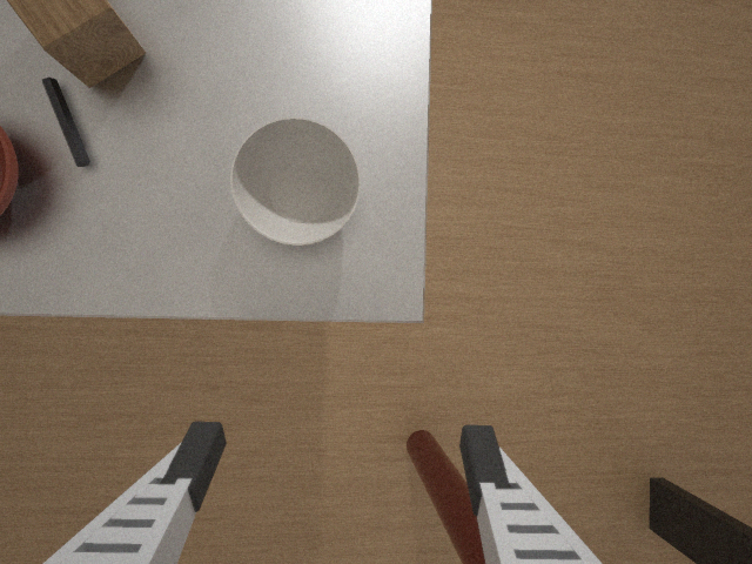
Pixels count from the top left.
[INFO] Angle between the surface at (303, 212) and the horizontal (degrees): 0
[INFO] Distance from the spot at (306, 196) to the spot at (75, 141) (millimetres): 164
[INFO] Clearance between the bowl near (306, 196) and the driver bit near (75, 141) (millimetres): 111
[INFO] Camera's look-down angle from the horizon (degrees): 83
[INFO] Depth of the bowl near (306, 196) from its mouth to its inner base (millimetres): 38
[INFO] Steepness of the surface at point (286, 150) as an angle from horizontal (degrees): 48
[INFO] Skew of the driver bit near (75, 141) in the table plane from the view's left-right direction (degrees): 69
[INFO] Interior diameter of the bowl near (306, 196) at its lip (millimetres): 83
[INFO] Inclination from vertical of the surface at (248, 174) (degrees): 29
